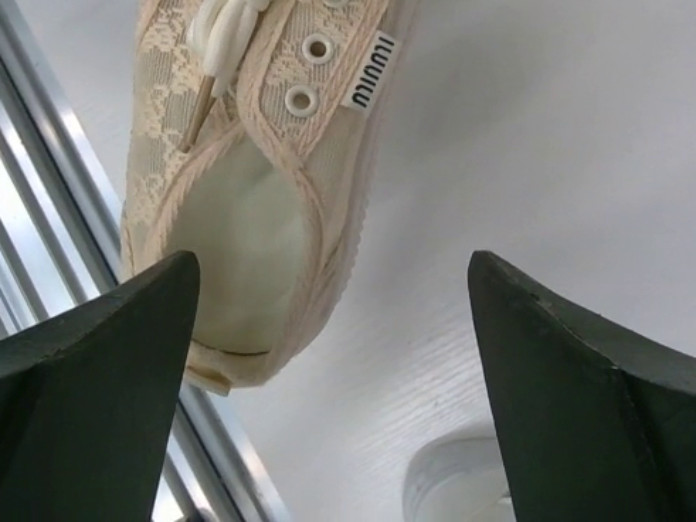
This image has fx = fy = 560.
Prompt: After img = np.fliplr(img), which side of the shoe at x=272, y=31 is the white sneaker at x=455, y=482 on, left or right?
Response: left

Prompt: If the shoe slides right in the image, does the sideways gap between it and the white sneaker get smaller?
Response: yes

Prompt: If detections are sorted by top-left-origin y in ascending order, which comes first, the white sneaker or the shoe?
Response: the shoe

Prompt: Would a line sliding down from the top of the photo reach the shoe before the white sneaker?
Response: yes

